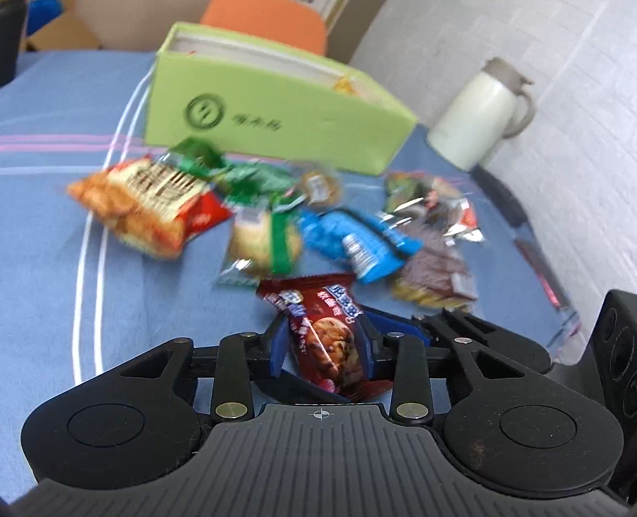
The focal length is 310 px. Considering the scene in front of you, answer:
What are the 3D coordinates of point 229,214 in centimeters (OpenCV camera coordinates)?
(-6.7, -3.3, 22.1)

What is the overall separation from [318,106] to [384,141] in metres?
0.099

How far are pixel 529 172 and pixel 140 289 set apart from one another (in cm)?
71.2

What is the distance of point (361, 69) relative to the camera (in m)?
1.018

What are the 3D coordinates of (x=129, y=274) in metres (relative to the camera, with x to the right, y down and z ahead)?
(-0.116, 0.011, 0.162)

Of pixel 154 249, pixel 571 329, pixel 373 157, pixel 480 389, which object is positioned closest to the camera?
pixel 480 389

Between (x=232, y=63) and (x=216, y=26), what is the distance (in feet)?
1.851

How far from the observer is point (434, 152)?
591 millimetres

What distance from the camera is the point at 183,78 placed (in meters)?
0.202

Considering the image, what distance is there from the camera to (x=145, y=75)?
0.316 meters

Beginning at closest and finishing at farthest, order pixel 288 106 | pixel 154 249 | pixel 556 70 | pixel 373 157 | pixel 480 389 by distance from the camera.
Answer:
1. pixel 480 389
2. pixel 154 249
3. pixel 288 106
4. pixel 373 157
5. pixel 556 70

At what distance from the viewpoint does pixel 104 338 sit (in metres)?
0.132

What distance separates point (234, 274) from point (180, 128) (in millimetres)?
152

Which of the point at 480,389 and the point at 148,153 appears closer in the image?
the point at 480,389

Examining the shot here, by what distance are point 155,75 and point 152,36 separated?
2.218 ft

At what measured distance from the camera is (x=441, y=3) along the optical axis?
65.5 cm

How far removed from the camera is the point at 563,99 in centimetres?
43.4

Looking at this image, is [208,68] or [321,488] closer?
[321,488]

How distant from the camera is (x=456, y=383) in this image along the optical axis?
0.269 feet

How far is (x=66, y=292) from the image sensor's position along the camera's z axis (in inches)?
5.25

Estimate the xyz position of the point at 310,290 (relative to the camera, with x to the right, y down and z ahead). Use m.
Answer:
(-0.004, 0.017, 0.162)

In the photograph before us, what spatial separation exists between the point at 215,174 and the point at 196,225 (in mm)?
45

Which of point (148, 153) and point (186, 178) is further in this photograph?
point (148, 153)
